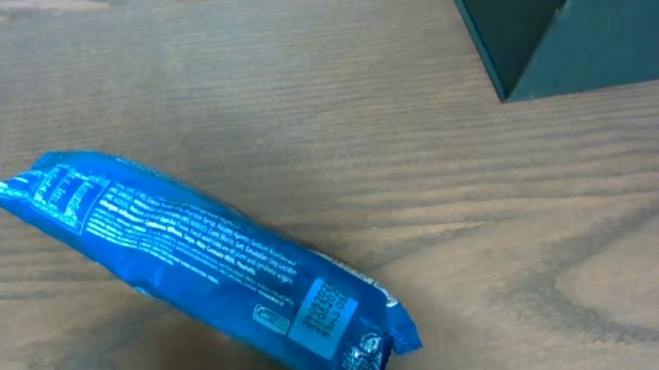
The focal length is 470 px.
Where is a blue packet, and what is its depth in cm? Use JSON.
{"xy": [192, 273], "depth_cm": 17.5}
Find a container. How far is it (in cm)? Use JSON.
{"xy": [616, 34], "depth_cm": 20.7}
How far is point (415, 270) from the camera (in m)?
0.212
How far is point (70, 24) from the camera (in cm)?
27.4
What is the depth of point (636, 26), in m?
0.205
